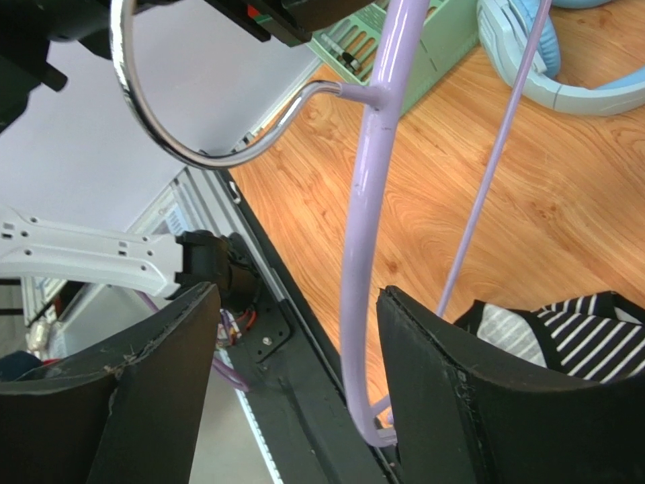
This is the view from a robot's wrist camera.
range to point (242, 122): 0.781 metres
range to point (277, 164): 0.676 metres
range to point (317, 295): 0.566 metres
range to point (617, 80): 0.413 metres
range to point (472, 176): 0.505 metres
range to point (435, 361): 0.082 metres
